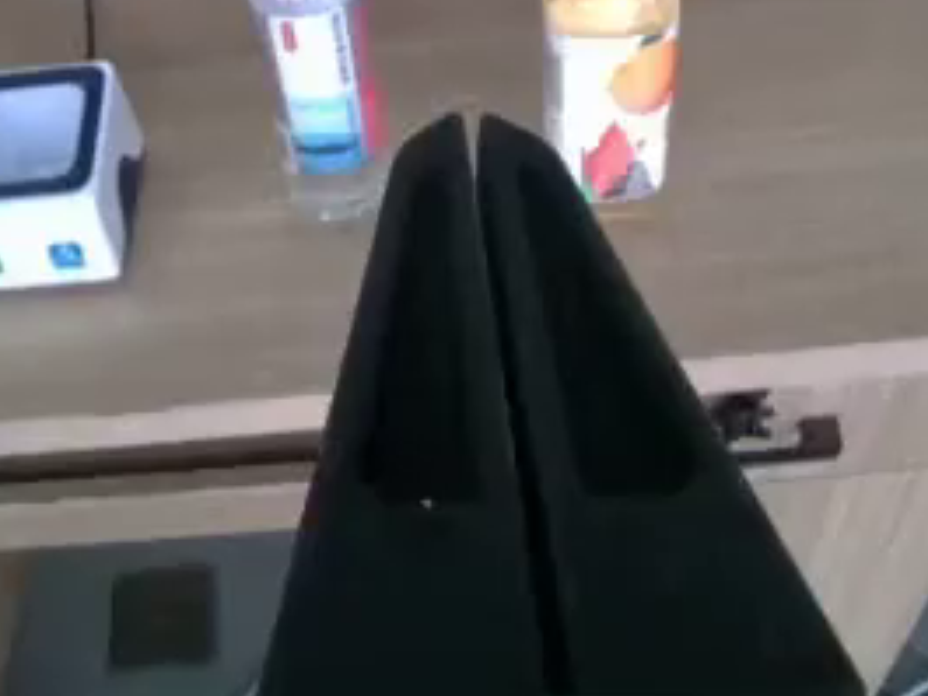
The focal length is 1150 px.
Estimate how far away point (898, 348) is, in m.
0.553
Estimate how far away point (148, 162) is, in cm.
69.5
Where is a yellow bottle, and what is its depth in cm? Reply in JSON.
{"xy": [614, 43], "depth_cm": 54.0}
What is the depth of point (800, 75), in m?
0.689
